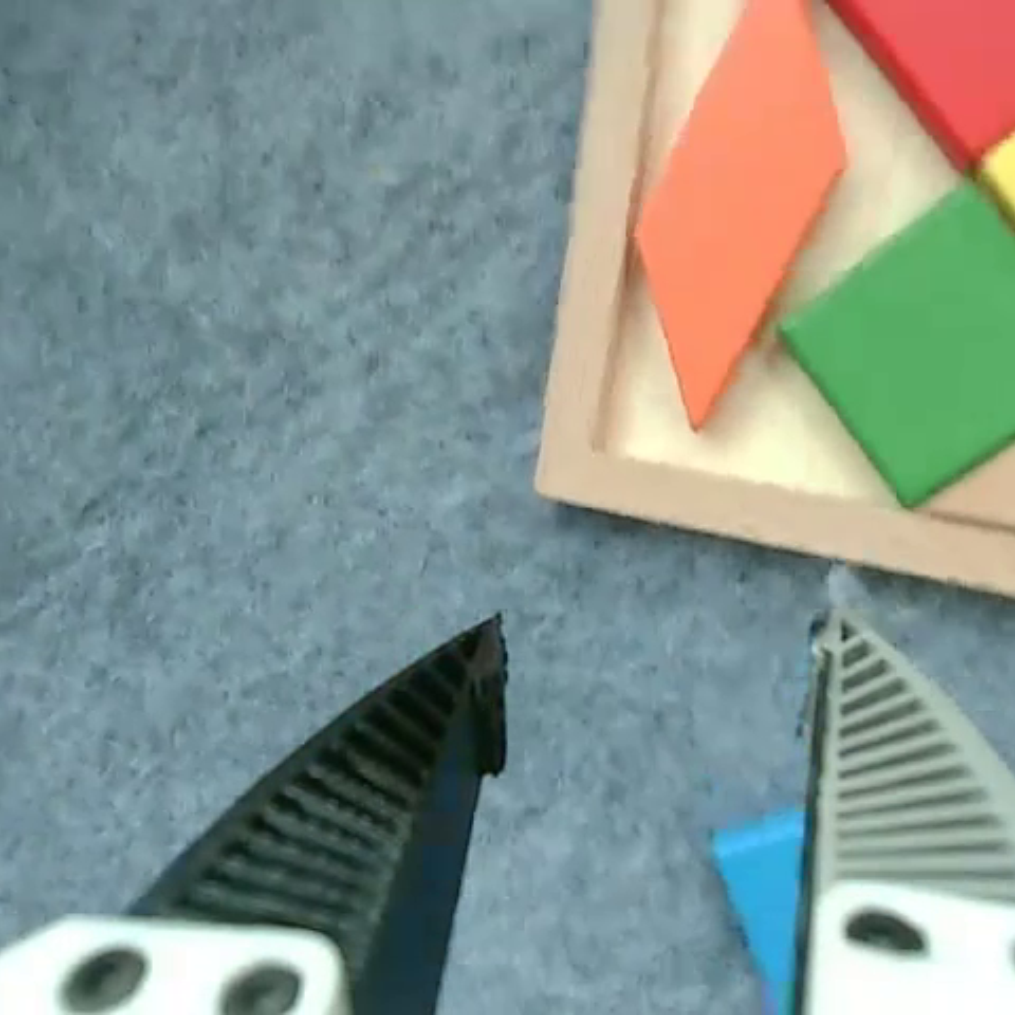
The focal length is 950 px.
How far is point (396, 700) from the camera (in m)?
0.110
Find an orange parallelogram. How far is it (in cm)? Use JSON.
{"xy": [730, 212], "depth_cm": 15.3}
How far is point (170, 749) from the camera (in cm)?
20.0
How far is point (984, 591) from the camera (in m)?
0.157
